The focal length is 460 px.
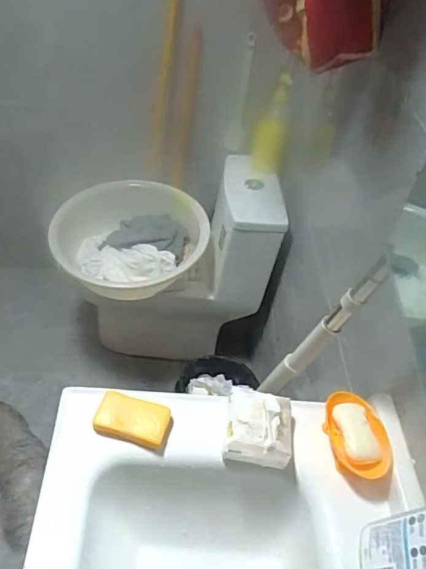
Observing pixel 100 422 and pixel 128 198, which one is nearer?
pixel 100 422

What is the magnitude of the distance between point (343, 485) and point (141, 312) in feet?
3.395

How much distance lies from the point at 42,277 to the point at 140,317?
55.0 centimetres

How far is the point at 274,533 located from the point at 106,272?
0.944 meters

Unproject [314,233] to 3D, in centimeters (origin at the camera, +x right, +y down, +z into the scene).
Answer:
(24.9, -11.9, 124.8)

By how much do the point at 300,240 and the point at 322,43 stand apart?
0.435 metres

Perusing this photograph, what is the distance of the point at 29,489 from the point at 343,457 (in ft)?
2.475

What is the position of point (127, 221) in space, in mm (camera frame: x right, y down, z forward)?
(-278, -191, 1467)

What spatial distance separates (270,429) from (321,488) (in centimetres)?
11.7

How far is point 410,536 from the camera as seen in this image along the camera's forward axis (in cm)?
50.1

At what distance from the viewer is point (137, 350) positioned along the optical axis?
166.2 cm

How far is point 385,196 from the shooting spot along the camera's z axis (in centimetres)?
148.6

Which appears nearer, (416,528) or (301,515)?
(416,528)

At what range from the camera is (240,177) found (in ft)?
4.852

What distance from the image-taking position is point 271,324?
1416 millimetres

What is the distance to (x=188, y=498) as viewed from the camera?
25.44 inches

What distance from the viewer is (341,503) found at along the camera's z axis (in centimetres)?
62.9

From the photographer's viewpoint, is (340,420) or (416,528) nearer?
(416,528)

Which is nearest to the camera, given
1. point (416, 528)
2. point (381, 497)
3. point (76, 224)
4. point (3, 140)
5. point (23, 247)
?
point (416, 528)

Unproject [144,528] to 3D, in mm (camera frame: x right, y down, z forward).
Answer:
(-101, 367, 637)

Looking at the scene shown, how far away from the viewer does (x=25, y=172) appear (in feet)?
5.614

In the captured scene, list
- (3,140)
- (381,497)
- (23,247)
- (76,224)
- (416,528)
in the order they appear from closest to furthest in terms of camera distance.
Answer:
(416,528) < (381,497) < (76,224) < (3,140) < (23,247)

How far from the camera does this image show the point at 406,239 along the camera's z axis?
1.480 m
